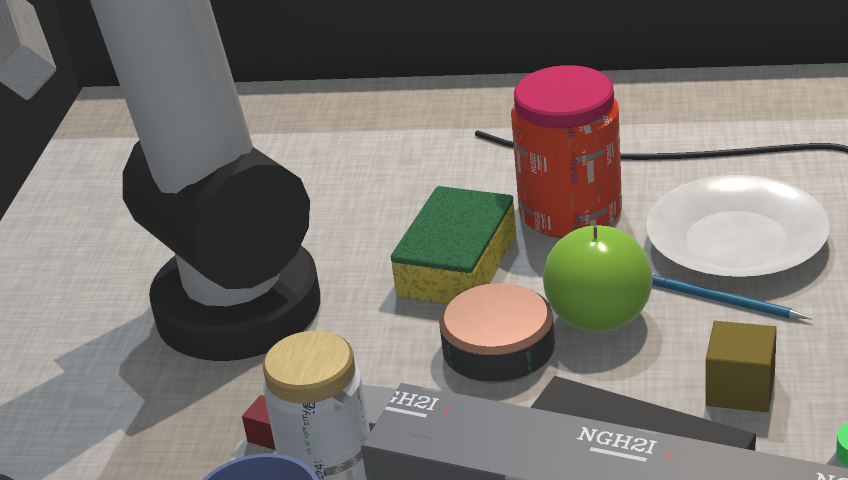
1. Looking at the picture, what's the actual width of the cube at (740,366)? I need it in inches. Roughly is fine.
The cube at (740,366): about 2 inches.
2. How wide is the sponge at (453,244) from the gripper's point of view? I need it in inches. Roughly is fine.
I'd say 3 inches.
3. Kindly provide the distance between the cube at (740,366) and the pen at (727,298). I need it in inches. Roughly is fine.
Just about 5 inches.
